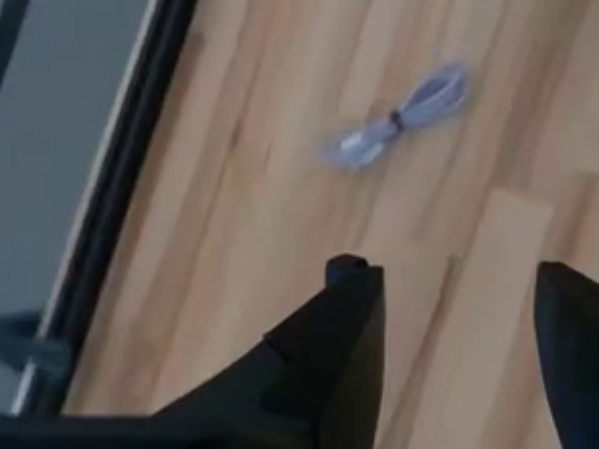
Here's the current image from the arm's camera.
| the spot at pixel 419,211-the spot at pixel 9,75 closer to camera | the spot at pixel 419,211 |
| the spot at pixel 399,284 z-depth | 43.9 centimeters |
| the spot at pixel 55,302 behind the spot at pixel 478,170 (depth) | 10.8 centimeters |
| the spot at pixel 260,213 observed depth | 48.0 centimeters |
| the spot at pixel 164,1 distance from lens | 50.1 centimeters |
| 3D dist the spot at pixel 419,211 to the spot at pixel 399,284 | 5.1 centimeters |
